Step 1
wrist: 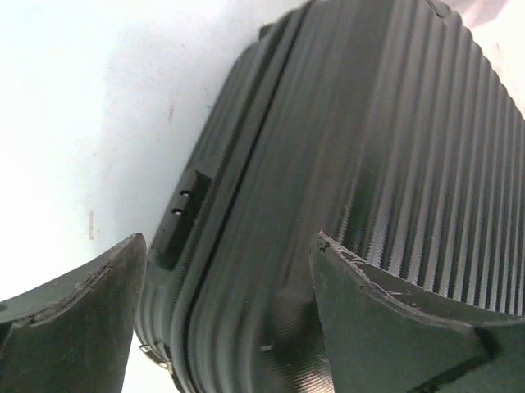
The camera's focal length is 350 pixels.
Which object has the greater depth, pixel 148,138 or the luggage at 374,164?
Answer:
Pixel 148,138.
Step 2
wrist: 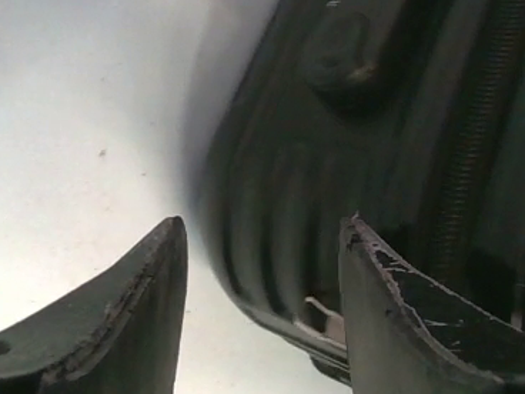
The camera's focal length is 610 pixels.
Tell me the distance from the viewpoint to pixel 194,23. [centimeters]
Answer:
23.1 cm.
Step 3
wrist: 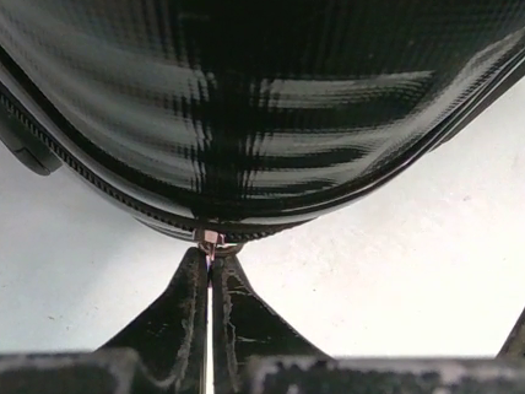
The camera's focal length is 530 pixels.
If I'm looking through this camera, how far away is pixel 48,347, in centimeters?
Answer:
22.6 cm.
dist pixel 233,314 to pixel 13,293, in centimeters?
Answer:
17.4 cm.
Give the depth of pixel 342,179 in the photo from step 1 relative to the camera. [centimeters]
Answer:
19.4 cm.
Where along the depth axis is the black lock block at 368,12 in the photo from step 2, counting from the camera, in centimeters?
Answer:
18.4 cm.
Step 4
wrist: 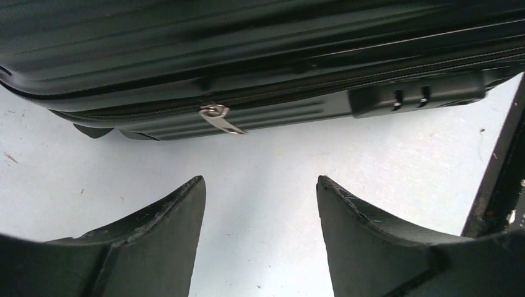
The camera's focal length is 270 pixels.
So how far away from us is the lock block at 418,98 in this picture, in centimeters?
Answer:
14.9 cm.
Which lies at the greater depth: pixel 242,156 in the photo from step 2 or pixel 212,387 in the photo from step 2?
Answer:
Pixel 212,387 in the photo from step 2.
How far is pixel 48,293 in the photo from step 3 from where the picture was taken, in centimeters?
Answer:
23.0 cm.
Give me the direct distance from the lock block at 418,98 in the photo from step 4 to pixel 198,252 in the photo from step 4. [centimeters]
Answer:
21.5 cm.
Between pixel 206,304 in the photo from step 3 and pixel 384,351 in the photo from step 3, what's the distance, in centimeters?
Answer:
16.5 cm.
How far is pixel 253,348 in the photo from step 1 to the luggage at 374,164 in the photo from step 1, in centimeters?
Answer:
11.8 cm.
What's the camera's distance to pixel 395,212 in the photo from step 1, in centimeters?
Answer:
20.9 cm.
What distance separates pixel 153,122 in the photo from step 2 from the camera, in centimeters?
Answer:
22.5 cm.
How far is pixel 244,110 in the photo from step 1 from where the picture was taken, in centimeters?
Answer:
27.7 cm.
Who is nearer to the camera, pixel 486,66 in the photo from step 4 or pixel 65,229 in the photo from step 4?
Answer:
Pixel 486,66 in the photo from step 4.
